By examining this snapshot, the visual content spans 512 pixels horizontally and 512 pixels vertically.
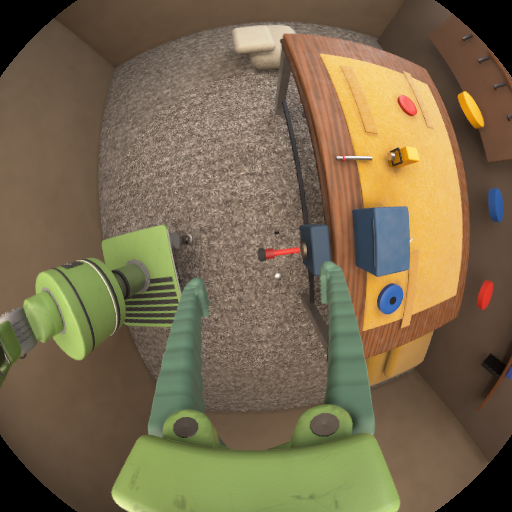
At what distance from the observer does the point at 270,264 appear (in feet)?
4.65

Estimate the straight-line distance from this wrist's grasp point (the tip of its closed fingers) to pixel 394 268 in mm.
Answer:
463

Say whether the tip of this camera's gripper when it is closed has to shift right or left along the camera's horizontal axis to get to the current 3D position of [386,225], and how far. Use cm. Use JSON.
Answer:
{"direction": "right", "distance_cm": 35.6}

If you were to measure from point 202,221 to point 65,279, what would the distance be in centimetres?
107.2

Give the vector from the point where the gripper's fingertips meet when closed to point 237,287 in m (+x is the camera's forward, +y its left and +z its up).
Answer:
(1.228, 0.154, -0.210)

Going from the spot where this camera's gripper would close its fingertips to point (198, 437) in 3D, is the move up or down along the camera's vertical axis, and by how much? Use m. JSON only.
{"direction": "down", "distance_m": 0.021}

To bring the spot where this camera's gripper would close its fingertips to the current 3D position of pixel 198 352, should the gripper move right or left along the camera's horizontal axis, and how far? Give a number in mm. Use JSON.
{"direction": "left", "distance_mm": 48}

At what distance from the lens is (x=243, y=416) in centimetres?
169.5

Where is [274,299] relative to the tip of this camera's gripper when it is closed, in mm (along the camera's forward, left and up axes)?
(1237, -139, -310)

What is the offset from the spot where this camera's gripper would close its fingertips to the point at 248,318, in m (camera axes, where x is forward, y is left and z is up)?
(1.276, 0.071, -0.483)

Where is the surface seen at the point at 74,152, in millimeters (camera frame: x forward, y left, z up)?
(930, 1626, 927)

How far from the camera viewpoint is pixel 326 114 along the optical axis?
20.14 inches

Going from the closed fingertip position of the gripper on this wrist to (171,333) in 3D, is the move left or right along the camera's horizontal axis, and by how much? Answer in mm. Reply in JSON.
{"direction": "left", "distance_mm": 67}

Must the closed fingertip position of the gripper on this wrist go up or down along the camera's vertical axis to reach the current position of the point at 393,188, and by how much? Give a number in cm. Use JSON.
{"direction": "up", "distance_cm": 29.0}

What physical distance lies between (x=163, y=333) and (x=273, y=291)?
114.9 cm

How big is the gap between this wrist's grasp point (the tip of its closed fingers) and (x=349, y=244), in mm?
489

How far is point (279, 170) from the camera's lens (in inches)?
50.60

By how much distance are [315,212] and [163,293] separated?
1160mm

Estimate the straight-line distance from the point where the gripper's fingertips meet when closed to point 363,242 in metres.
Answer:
0.45

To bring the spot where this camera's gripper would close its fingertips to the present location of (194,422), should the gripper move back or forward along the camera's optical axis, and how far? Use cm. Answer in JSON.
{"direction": "back", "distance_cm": 18.7}
